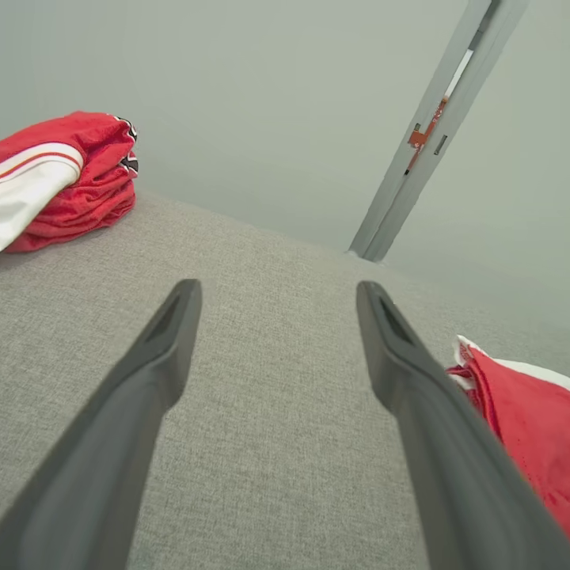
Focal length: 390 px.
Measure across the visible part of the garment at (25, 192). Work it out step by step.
Real size ≈ 9.1 cm
Edges: (9, 136), (42, 247)
Size in pixels = √((42 − 9)² + (247 − 136)²) = 116 px
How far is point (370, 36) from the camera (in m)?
0.59
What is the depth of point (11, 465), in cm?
17.1
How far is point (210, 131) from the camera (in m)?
0.69
